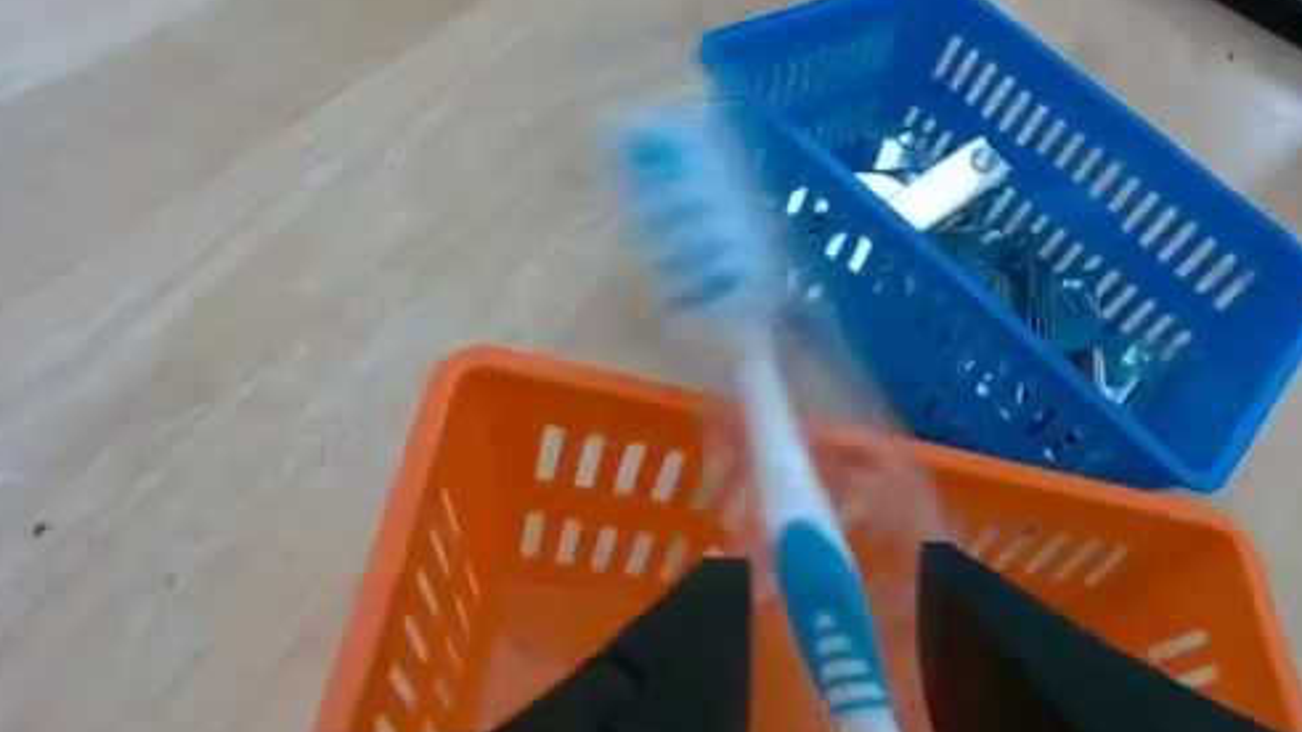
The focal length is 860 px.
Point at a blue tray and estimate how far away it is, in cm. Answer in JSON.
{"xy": [1170, 253], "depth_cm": 25.5}
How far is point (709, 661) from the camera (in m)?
0.07
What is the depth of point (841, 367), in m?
0.23
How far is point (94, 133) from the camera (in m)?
0.21
